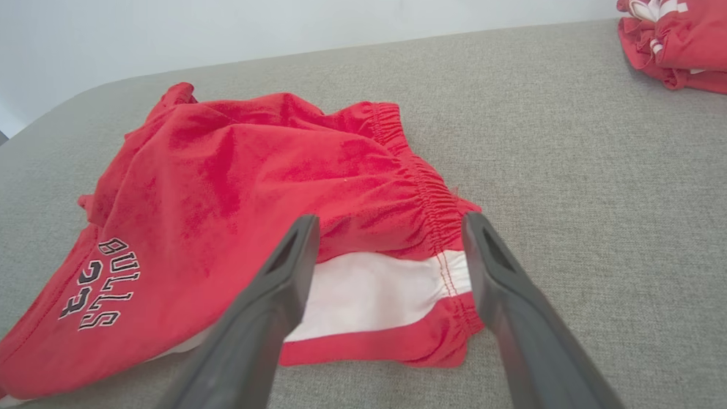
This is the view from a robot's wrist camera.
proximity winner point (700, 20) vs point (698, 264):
point (698, 264)
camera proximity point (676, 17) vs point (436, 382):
point (436, 382)
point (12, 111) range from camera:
105.6cm
